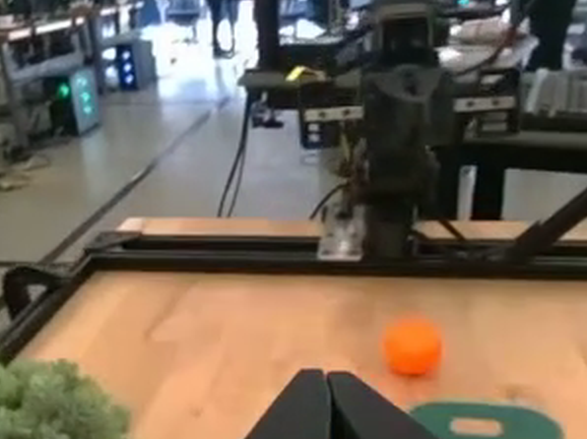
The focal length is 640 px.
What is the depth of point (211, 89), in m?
5.230
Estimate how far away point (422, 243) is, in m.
0.753
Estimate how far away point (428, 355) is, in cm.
54.1
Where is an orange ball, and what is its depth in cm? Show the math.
Pixel: (410, 339)
Edge pixels: (383, 346), (442, 346)
Span in pixels = 442 - 383 = 59 px
True span: about 5.0 cm
Distance from the camera = focal length * true span / span in pixels = 640 * 5.0 / 59 = 54.2 cm
